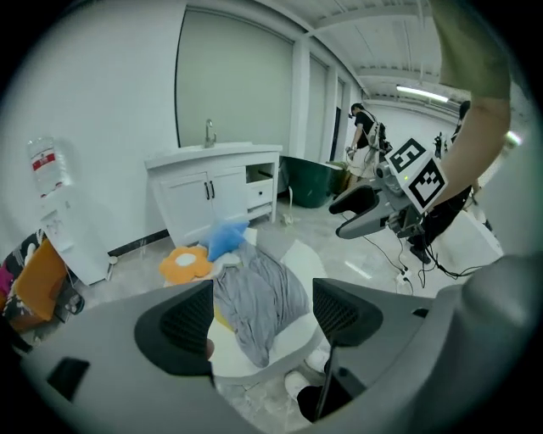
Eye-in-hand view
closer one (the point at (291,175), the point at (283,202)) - the point at (291,175)
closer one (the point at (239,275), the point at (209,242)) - the point at (239,275)
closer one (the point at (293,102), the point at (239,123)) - the point at (239,123)
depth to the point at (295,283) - 0.6 meters
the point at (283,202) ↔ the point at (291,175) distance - 0.4 meters
